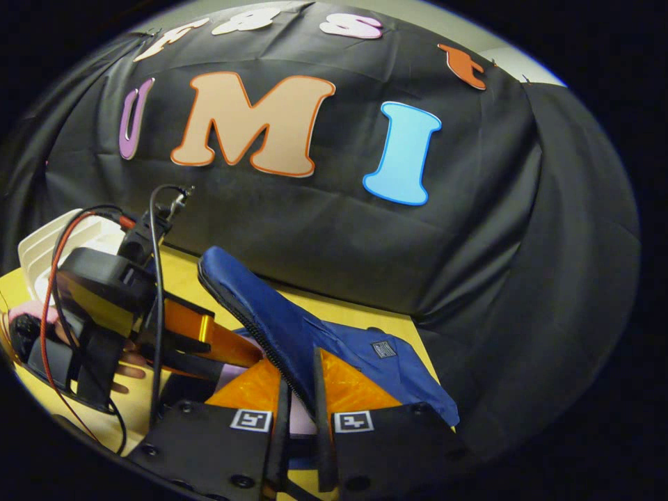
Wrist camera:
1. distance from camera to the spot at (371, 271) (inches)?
Somewhere near 22.6 inches.
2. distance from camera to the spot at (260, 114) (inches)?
Somewhere near 15.8 inches.
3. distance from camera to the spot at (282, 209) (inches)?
Somewhere near 20.3 inches.
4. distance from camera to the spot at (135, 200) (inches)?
Somewhere near 18.2 inches.
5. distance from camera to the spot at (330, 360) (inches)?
Somewhere near 4.9 inches.
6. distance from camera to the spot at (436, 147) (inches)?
Somewhere near 18.3 inches.
